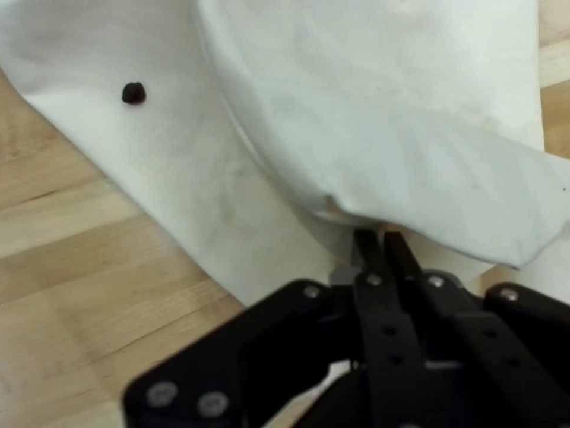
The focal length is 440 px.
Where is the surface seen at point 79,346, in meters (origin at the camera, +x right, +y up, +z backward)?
(-0.126, -0.081, -0.273)

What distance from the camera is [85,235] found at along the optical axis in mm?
267

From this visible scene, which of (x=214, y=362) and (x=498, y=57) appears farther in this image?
(x=498, y=57)

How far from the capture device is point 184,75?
0.837ft

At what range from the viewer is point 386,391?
7.6 centimetres

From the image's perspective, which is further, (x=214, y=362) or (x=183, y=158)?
(x=183, y=158)

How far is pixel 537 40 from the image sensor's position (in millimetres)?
271

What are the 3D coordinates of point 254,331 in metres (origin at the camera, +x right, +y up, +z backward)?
(-0.007, -0.027, -0.102)

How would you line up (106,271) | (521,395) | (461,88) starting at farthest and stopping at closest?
(106,271)
(461,88)
(521,395)

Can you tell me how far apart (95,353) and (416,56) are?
10.32 inches

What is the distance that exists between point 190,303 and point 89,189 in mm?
92

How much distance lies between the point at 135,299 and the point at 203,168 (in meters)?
0.093

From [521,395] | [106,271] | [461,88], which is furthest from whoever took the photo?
[106,271]

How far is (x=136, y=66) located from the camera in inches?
10.11

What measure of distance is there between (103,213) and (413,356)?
0.227m

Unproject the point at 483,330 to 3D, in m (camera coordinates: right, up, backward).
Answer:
(0.044, -0.026, -0.095)

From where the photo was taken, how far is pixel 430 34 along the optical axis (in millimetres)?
247

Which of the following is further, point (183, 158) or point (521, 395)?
point (183, 158)

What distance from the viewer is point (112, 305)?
0.896ft

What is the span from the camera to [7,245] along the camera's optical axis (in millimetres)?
262

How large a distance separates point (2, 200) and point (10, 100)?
0.057 m

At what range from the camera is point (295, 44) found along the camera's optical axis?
0.777ft
